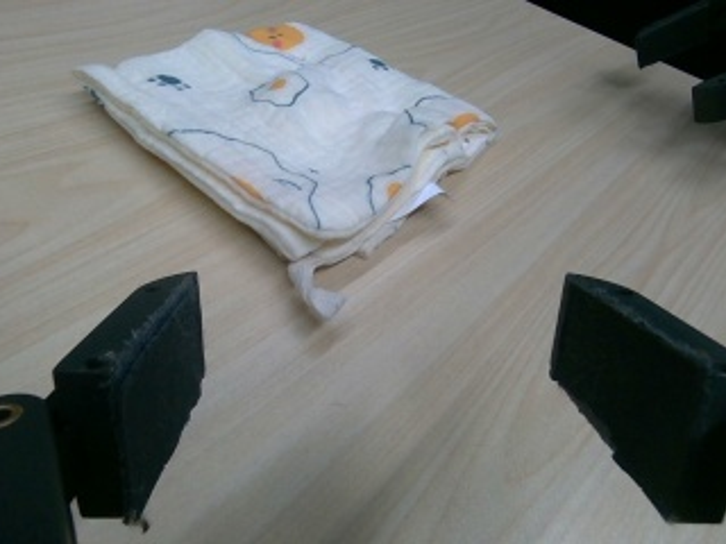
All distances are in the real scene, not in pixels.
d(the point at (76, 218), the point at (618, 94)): 13.7 inches
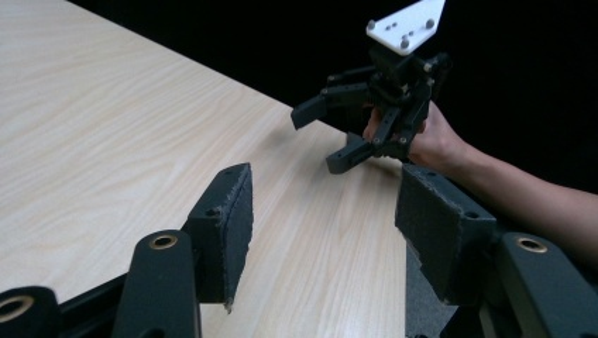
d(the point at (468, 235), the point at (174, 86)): 15.5 inches
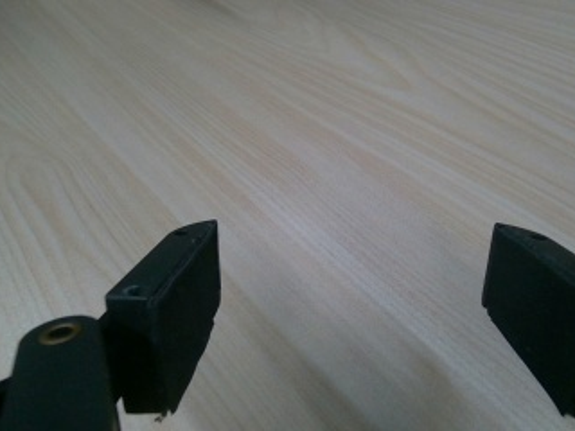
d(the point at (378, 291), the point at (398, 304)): 0.3 inches
